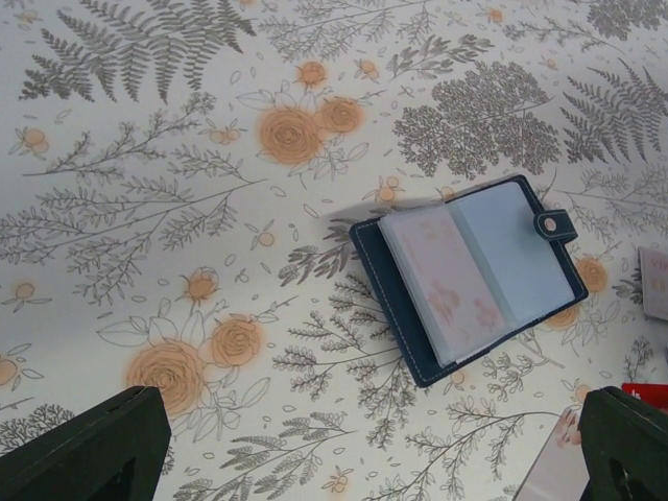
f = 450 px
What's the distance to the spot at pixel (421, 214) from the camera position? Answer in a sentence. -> The spot at pixel (421, 214) is at a depth of 11.3 in.
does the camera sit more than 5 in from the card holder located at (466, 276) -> yes
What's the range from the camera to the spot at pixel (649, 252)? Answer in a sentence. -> From the viewpoint of this photo, the spot at pixel (649, 252) is 13.4 in away.
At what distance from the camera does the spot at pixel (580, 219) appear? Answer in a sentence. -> The spot at pixel (580, 219) has a depth from the camera of 13.3 in.
